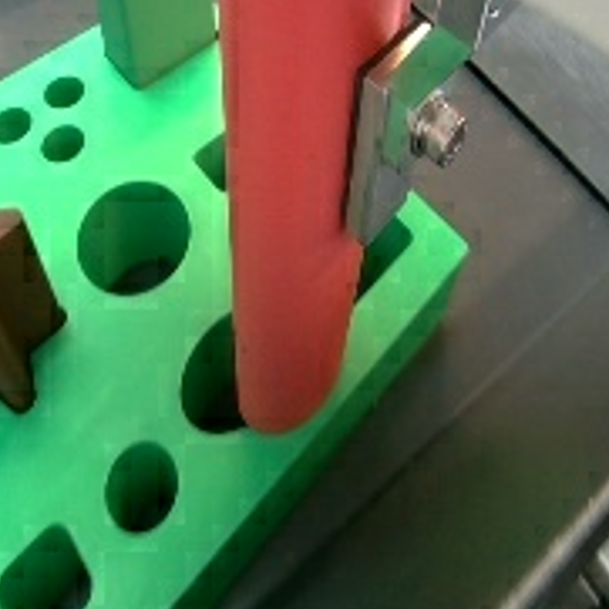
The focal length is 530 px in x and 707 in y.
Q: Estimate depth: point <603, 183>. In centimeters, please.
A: ~33.9 centimeters.
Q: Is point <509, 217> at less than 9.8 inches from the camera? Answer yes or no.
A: No.
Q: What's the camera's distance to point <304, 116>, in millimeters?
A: ~113 millimeters.
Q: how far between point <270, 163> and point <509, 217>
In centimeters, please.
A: ~25.2 centimeters.
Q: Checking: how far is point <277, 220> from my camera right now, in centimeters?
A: ~13.4 centimeters.
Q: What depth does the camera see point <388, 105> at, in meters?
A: ~0.107 meters.
